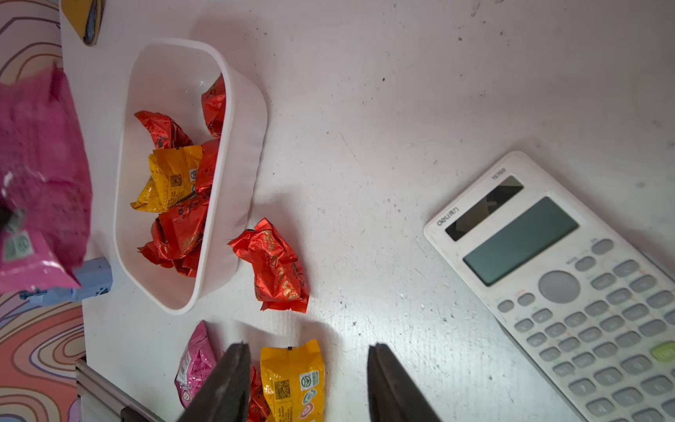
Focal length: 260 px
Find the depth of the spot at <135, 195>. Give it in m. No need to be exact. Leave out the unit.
0.31
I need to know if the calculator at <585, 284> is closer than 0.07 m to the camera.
no
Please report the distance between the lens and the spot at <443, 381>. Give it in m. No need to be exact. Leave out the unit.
0.22
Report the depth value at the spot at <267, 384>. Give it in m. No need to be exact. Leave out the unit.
0.23
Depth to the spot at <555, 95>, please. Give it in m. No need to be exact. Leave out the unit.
0.18
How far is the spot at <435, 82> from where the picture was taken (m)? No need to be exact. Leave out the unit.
0.20
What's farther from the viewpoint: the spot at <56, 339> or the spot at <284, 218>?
spot at <56, 339>
